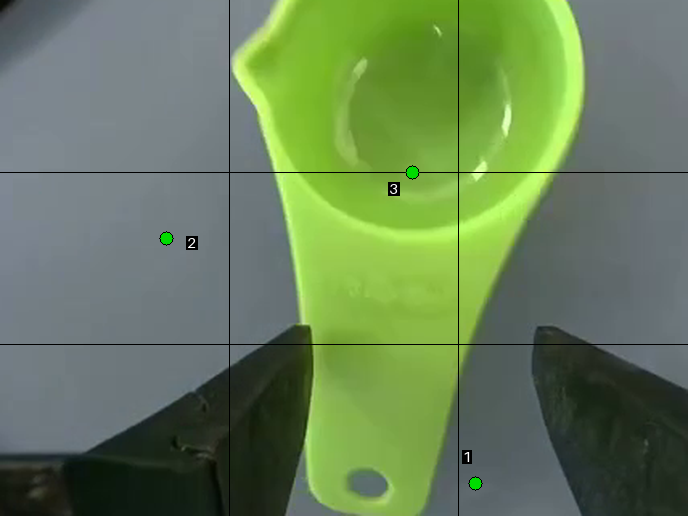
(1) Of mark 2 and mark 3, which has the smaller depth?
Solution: mark 3
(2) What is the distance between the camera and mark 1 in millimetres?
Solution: roughly 147 mm
